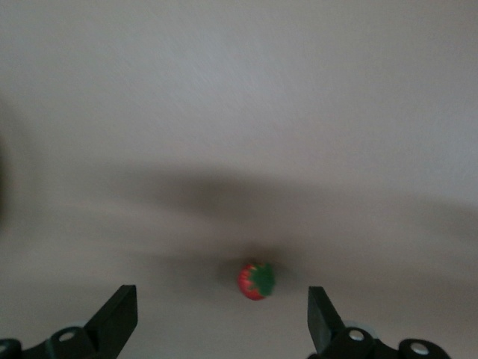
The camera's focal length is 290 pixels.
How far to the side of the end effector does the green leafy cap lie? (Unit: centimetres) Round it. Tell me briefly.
That's 2 centimetres to the right.
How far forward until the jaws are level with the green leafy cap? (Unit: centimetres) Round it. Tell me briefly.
7 centimetres more.
